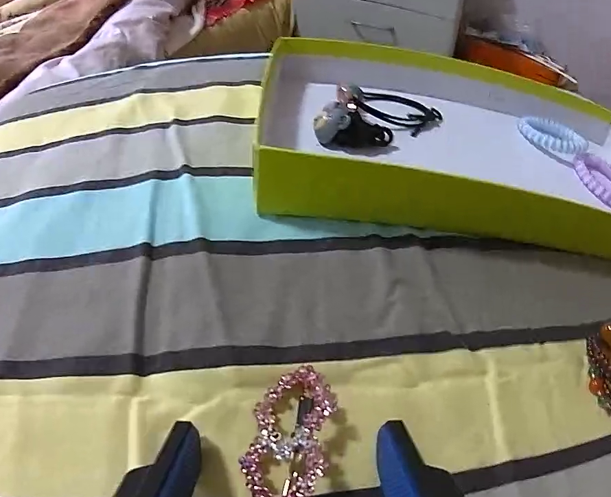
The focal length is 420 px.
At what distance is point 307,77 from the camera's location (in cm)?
28.1

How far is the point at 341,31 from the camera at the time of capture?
0.935 meters

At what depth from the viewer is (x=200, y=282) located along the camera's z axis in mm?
157

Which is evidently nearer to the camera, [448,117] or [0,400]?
[0,400]

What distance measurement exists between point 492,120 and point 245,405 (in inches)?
10.25

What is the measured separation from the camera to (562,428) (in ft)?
0.414

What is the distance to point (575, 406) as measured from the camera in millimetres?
132

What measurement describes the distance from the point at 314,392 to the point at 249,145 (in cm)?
14.2

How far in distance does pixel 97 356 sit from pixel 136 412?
1.06 inches

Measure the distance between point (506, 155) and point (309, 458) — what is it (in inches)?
8.64

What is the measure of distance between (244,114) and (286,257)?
118 millimetres

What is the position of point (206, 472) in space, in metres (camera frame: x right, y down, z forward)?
(-0.029, 0.065, 0.109)

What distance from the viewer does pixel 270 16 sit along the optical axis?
2.904ft

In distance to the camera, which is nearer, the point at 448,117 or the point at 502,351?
the point at 502,351

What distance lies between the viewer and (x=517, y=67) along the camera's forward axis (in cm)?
102.6

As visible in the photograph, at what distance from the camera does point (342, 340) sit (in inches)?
5.69

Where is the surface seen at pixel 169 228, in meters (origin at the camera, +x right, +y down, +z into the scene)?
(-0.058, -0.010, 0.176)

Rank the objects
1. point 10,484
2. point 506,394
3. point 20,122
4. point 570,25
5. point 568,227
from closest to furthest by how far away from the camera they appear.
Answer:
1. point 10,484
2. point 506,394
3. point 568,227
4. point 20,122
5. point 570,25

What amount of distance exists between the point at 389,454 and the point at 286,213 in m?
0.114

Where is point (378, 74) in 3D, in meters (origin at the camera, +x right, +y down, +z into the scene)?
(0.052, -0.125, 0.279)

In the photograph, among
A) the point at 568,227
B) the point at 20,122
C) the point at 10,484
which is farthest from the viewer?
the point at 20,122

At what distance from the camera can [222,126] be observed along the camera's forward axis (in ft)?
0.769

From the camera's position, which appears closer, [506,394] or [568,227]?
[506,394]
